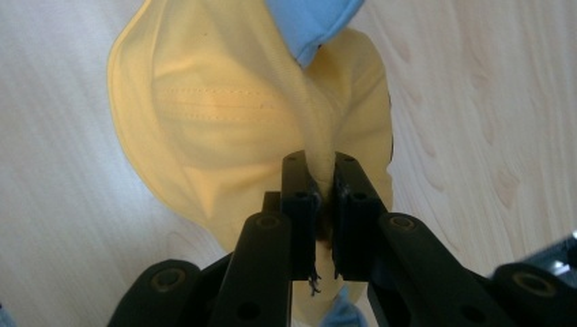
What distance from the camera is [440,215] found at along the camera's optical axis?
27.0cm

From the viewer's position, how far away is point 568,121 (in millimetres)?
278

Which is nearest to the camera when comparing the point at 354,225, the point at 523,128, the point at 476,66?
the point at 354,225

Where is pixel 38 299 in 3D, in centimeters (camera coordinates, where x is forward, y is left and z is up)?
(21.4, 18.1, -9.9)

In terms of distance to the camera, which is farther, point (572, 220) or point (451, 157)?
point (572, 220)

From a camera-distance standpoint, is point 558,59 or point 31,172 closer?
point 31,172

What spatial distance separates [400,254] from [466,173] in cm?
24.8

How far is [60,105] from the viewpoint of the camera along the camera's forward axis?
196 millimetres

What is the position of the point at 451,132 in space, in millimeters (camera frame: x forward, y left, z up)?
(257, -142, 26)

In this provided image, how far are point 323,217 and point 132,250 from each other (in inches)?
7.31

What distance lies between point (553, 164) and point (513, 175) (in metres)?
0.04

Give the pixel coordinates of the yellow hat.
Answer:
(204, 102)

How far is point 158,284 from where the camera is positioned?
0.06m

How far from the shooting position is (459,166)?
0.867ft

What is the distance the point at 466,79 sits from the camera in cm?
25.1

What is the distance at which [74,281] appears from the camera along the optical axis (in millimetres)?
216

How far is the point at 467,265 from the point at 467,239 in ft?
0.09

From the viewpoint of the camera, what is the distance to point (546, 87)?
26.7 centimetres
